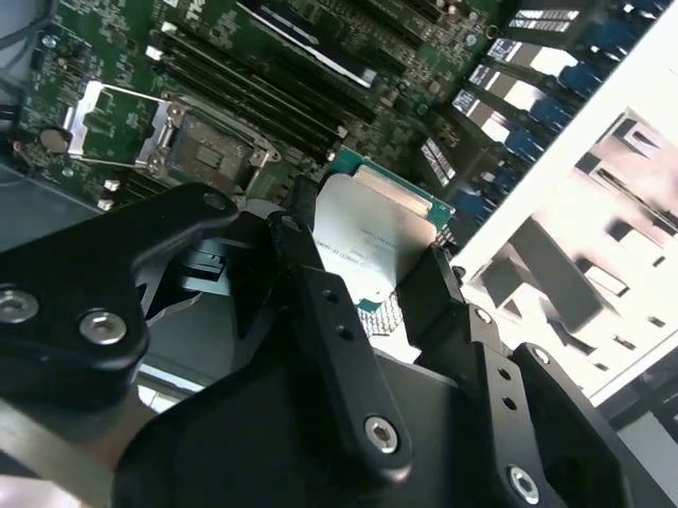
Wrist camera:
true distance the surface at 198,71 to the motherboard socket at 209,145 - 6 centimeters
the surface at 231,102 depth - 32 centimeters
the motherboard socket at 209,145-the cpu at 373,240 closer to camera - the cpu
